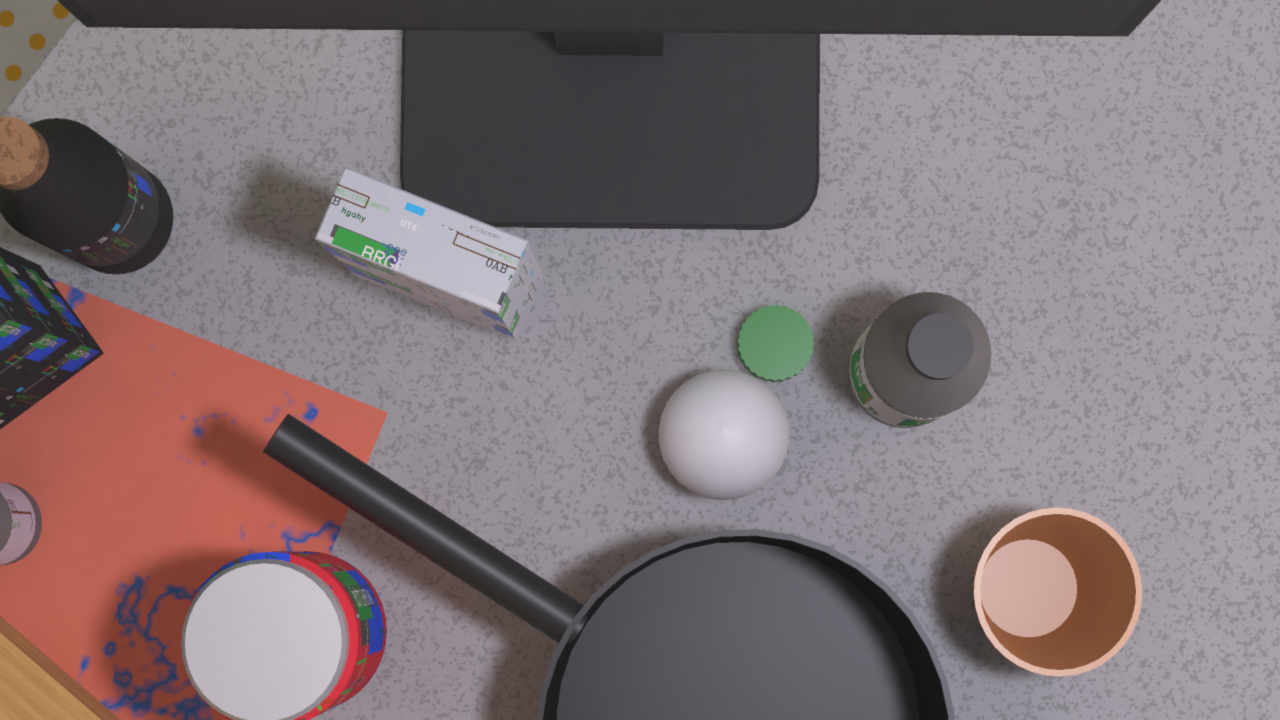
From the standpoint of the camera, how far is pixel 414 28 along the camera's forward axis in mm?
1230

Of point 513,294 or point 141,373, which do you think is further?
point 141,373

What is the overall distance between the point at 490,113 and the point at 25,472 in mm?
308

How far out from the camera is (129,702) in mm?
1329

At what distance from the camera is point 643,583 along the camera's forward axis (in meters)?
1.328

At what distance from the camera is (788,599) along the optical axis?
132.7 centimetres

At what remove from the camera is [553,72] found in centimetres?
134.2

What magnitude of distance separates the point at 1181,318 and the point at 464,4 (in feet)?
1.397

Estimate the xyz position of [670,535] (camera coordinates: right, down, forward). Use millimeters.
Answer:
(16, 92, 1333)

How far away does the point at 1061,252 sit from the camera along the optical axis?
1.343m

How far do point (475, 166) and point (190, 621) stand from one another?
0.299 metres

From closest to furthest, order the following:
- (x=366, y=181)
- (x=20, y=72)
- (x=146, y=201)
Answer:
(x=366, y=181), (x=146, y=201), (x=20, y=72)

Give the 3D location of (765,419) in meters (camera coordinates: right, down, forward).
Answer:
(0.063, 0.030, 1.278)

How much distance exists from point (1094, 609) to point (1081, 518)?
7.7 cm

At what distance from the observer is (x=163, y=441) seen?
4.392 feet

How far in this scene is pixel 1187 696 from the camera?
132.6 cm

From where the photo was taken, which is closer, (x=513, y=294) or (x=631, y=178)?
(x=513, y=294)
